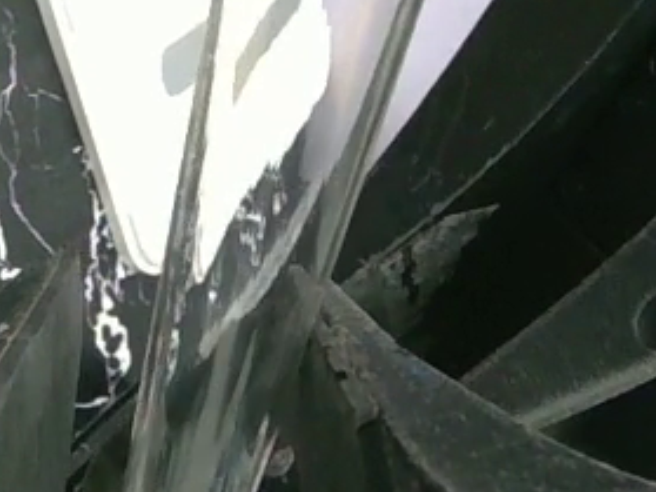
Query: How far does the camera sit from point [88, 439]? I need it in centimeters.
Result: ~57.4 cm
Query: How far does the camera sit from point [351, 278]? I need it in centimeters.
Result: ~15.7 cm
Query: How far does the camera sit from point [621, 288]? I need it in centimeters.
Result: ~14.7 cm
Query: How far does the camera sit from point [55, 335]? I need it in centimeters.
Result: ~12.2 cm
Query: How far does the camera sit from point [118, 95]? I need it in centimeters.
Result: ~55.6 cm
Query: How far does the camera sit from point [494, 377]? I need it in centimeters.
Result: ~14.8 cm
